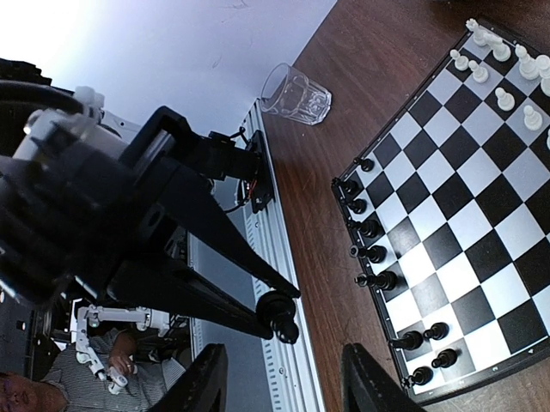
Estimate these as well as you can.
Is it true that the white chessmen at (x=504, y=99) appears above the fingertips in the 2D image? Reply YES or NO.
YES
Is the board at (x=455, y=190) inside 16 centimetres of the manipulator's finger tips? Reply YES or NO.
NO
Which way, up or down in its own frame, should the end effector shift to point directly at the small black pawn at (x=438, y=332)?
down
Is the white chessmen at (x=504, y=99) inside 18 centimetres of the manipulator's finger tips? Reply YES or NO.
NO
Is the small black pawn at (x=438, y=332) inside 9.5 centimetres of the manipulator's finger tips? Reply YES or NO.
NO
